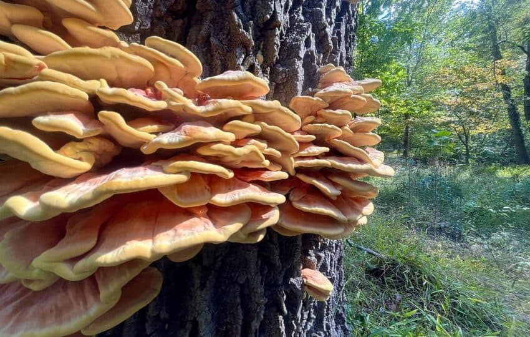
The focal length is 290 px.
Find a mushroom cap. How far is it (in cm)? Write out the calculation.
Position in the image: (159, 231)
Edge pixels: (75, 264), (249, 211)
Span in the image = √((249 − 75)² + (264 − 211)²) = 182 px
True span ≈ 19.9 cm
Depth = focal length × true span / span in the image = 290 × 19.9 / 182 = 31.7 cm
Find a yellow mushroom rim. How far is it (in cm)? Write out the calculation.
Position in the image: (102, 65)
Edge pixels: (42, 58), (153, 73)
Span in the image = √((153 − 42)² + (73 − 58)²) = 112 px
True span ≈ 12.7 cm
Depth = focal length × true span / span in the image = 290 × 12.7 / 112 = 32.9 cm
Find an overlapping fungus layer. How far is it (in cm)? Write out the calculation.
Position in the image: (333, 159)
Edge pixels: (319, 234), (348, 75)
Span in the image = √((348 − 319)² + (234 − 75)²) = 162 px
True span ≈ 24.8 cm
Depth = focal length × true span / span in the image = 290 × 24.8 / 162 = 44.4 cm
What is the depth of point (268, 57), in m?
0.51
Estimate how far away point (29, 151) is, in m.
0.27
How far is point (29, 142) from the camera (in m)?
0.27
